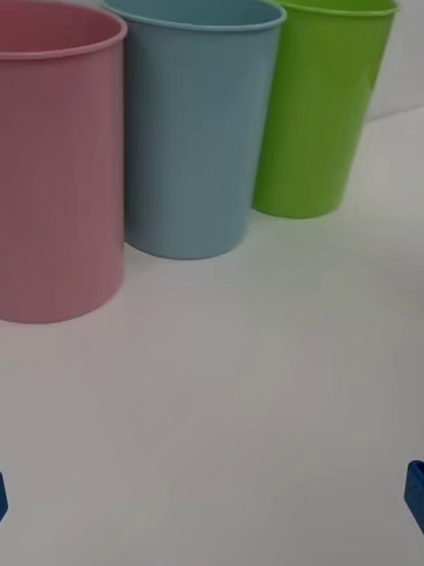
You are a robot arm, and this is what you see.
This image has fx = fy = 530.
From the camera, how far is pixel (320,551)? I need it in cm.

32 cm.

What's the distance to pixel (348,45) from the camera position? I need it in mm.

About 539 mm.

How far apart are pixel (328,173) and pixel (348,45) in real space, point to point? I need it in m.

Close to 0.14 m.

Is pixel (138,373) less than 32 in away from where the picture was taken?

Yes.

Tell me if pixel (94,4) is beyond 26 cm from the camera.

Yes.

